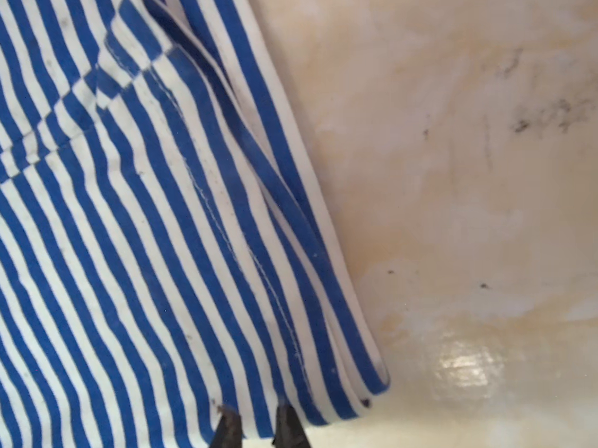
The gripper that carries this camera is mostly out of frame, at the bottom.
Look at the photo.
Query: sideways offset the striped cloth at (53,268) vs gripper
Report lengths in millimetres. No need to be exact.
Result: left by 68
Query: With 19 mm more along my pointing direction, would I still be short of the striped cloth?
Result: yes
